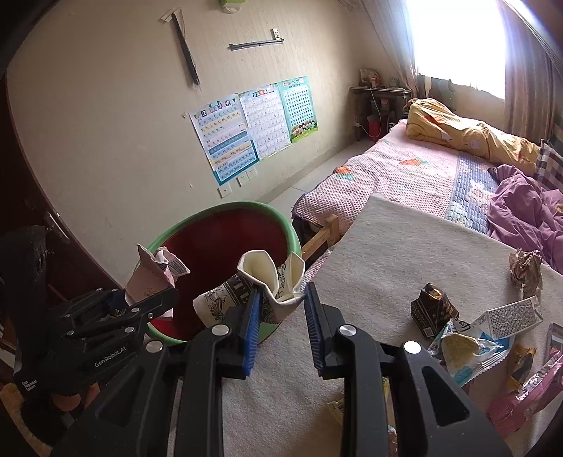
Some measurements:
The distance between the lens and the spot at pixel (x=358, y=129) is two hundred thirty-eight centimetres.
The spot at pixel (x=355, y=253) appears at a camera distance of twenty-nine centimetres.
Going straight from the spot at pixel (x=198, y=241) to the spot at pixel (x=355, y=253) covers twenty-six centimetres.
